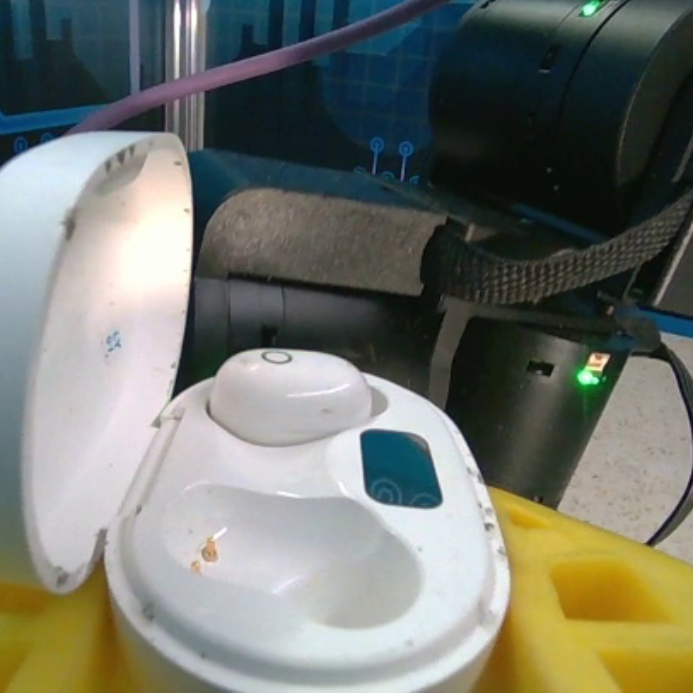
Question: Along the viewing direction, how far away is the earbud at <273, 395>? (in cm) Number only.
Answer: 8.1

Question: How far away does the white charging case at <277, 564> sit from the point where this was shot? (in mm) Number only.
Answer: 63

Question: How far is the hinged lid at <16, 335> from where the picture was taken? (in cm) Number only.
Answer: 5.0

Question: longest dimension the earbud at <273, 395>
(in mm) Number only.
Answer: 20

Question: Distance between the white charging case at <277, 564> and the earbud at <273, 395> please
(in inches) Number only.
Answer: 0.9

